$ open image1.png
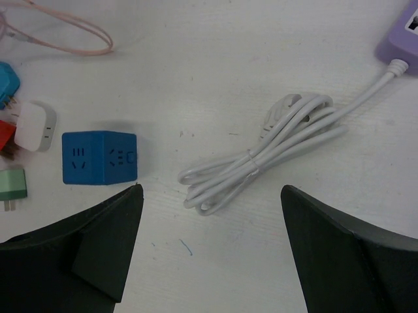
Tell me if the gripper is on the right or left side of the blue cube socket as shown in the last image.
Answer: right
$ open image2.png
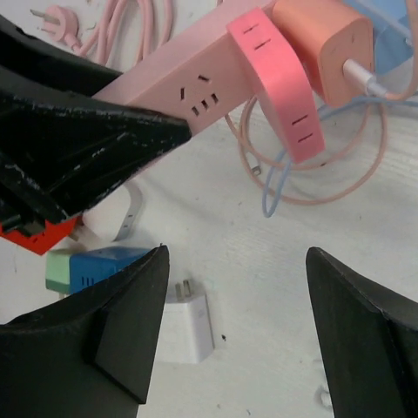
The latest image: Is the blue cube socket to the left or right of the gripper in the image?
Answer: right
